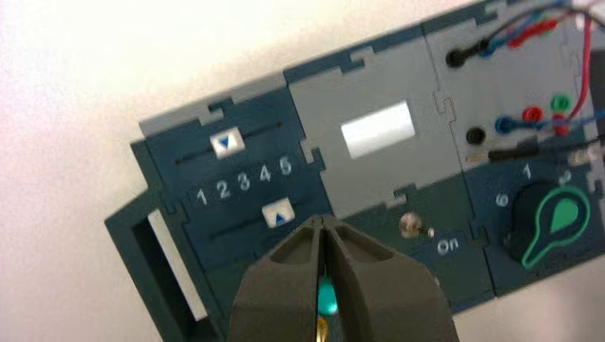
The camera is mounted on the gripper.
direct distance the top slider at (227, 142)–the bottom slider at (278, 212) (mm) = 55
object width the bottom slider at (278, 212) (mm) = 20
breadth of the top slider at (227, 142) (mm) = 19
